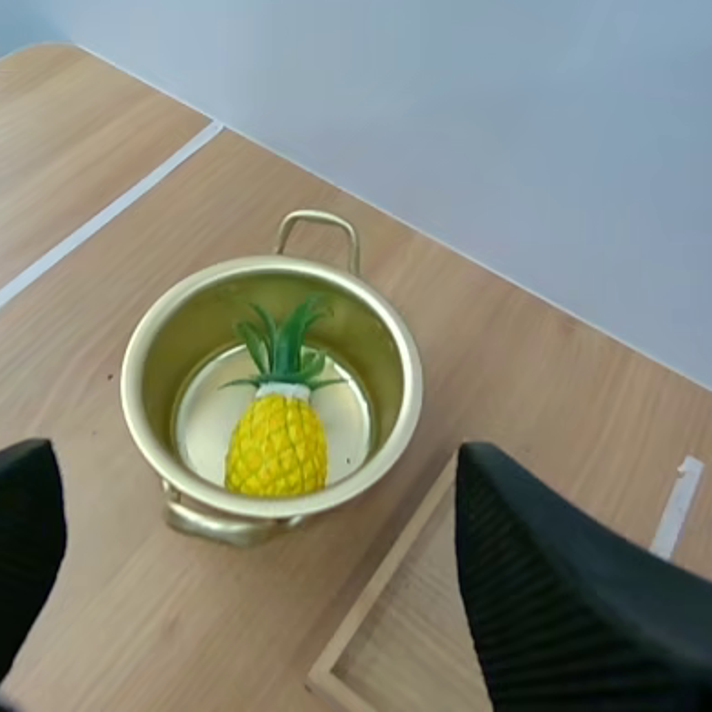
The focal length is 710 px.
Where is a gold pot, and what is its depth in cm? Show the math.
Pixel: (181, 355)
Edge pixels: (141, 452), (397, 315)
Apparent size = sqrt((397 - 141)^2 + (452 - 315)^2) = 290 px
Physical size: about 16.3 cm
Distance = focal length * physical size / apparent size = 710 * 16.3 / 290 = 39.9 cm
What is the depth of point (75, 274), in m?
0.509
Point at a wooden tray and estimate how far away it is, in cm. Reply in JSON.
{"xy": [400, 652], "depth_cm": 36.4}
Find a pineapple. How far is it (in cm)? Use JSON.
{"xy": [274, 457], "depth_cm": 37.3}
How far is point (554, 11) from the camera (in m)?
0.378
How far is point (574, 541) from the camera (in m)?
0.080
